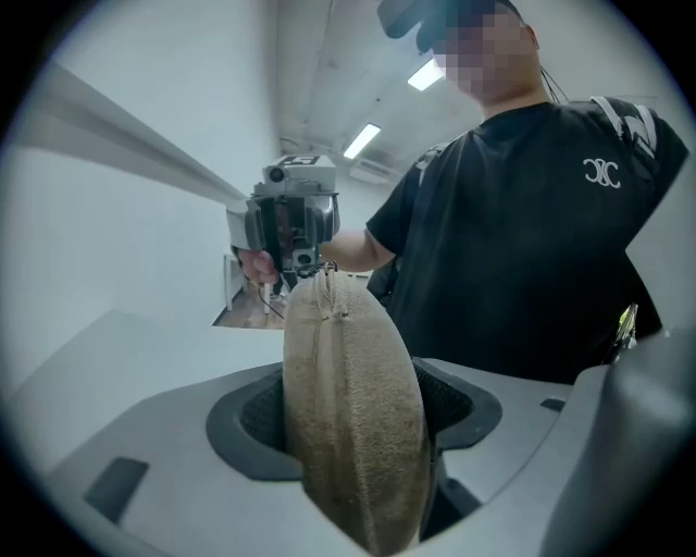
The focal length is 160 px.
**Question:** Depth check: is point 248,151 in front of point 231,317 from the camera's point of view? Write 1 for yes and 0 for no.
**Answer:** 1

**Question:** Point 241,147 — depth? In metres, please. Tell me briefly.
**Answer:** Roughly 1.25 metres.

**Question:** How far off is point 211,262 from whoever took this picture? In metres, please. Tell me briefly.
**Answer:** Somewhere near 1.44 metres.

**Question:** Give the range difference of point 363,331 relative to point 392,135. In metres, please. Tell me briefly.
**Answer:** Approximately -2.72 metres.

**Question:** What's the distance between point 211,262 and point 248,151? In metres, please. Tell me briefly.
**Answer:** Just about 1.37 metres.

